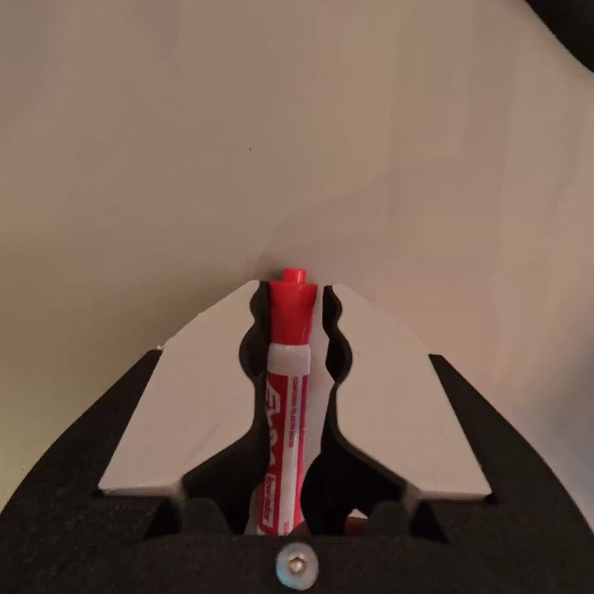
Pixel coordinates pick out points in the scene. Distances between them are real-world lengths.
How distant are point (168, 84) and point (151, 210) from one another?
0.045m

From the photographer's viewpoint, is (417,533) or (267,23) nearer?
(417,533)

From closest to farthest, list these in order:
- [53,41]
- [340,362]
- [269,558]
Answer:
[269,558] < [340,362] < [53,41]

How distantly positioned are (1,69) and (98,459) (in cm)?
13.3

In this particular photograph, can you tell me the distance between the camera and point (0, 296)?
125mm

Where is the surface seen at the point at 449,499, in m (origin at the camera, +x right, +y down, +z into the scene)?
(0.026, 0.035, 0.060)

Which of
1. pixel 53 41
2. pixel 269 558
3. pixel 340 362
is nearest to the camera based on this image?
pixel 269 558

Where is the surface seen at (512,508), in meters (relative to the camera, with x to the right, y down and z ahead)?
(0.036, 0.035, 0.058)

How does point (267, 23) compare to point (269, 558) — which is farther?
point (267, 23)

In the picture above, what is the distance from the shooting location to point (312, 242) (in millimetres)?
150

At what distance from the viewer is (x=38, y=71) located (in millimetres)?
124

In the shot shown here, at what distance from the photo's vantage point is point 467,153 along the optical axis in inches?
6.48

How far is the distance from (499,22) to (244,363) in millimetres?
185

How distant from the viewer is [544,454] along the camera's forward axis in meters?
0.186

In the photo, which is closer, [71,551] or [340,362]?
[71,551]

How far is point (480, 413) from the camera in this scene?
0.076 metres

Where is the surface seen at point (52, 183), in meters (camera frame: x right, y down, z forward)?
(-0.085, -0.039, 0.127)

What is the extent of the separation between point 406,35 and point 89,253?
0.501 feet

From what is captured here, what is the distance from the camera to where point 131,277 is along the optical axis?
0.135 m

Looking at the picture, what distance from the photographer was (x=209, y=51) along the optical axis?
13.7 cm

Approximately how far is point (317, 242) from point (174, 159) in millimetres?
63

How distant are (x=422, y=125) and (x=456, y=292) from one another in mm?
75

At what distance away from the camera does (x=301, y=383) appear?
0.444 feet
